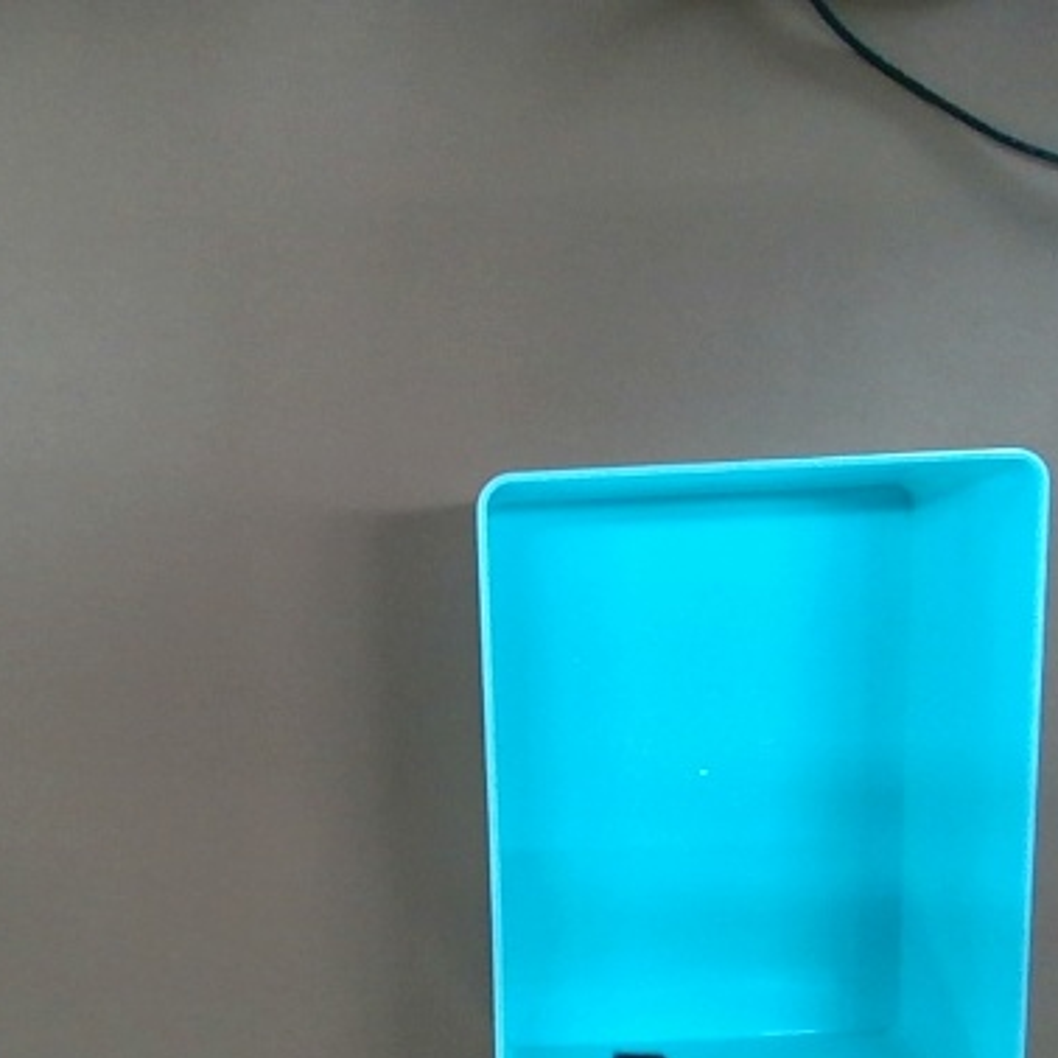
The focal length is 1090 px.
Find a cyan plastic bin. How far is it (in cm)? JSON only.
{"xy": [762, 670], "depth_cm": 57.1}
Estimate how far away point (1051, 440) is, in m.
0.55
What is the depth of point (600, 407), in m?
0.56
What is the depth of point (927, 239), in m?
0.54
